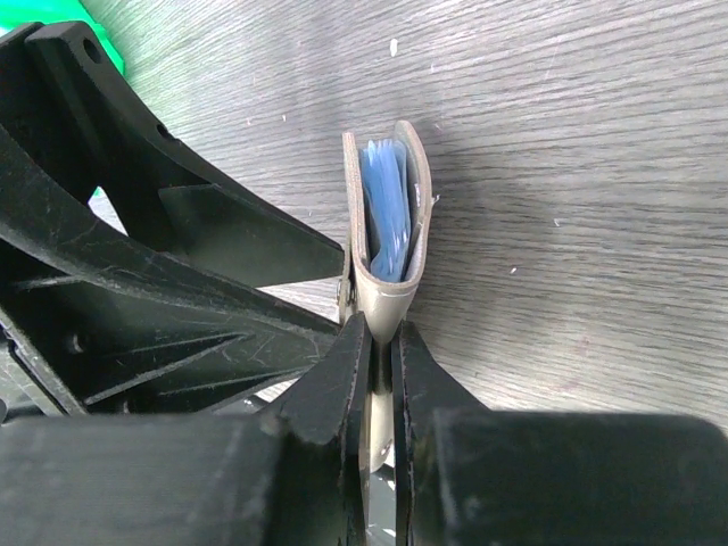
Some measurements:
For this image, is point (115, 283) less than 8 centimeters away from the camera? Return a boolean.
false
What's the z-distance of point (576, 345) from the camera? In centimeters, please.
15.7
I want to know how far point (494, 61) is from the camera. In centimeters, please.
15.8
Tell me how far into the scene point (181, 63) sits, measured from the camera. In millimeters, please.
319
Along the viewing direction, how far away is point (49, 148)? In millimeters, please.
150
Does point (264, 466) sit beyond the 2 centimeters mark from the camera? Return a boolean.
true
